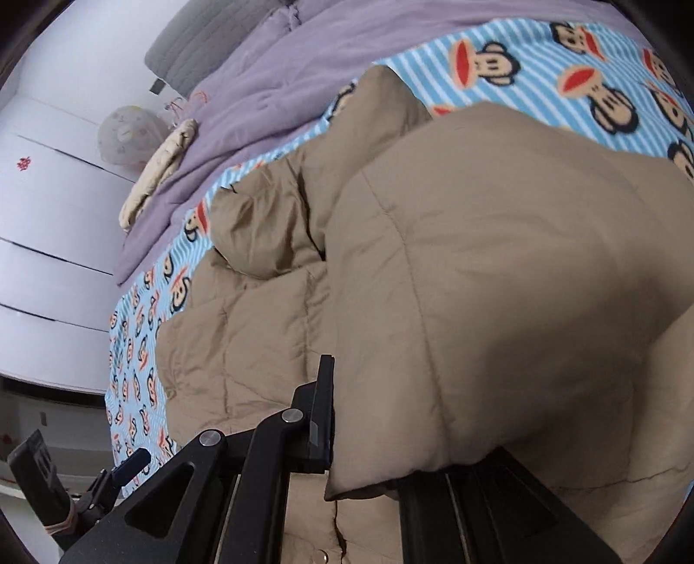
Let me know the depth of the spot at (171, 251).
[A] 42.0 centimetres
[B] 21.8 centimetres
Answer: A
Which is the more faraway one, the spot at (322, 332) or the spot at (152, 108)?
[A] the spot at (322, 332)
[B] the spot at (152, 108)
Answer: B
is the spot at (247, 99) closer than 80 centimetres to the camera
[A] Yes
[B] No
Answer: A
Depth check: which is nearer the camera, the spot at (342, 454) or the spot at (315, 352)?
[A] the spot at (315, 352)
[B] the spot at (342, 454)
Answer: B
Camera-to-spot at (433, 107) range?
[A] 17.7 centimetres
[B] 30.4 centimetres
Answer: A
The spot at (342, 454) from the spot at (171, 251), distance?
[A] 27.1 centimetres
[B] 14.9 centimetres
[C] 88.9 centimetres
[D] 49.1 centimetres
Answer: D
